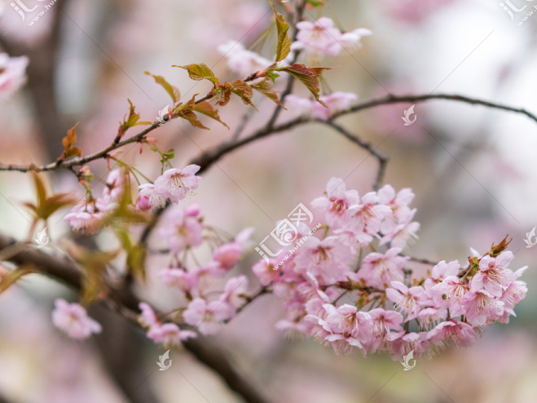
(1) What's the overall length of the young reddish leaf @ 281,36? Tell me briefly.
Solution: I'd guess 1.2in.
(2) Would you mind estimating how wide the dark brown branch @ 366,147 is? Tell me briefly.
Solution: roughly 0.2in
(3) Distance from the cherry blossom @ 326,37 to the flower cluster @ 385,281? Tell me briefly.
Solution: Straight line: 7.1in.
